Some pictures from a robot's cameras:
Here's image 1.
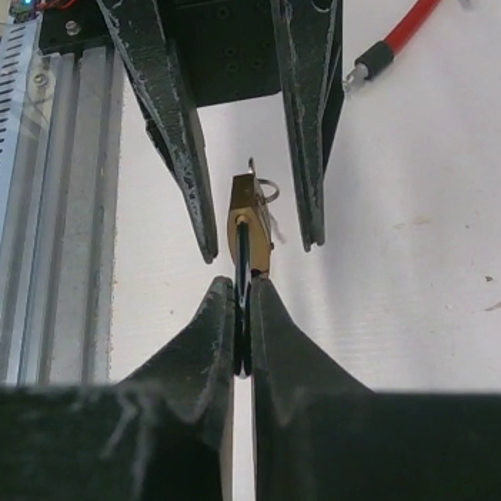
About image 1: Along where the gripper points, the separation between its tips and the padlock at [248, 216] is 3.3 cm.
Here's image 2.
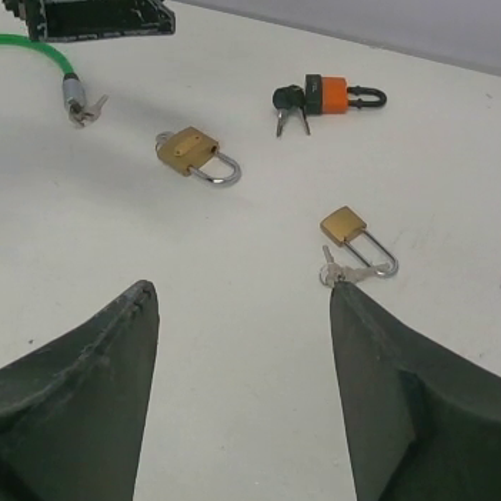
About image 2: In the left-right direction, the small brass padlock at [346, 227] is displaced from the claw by 8.1 cm right.
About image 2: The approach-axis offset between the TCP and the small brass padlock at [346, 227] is 21.4 cm.
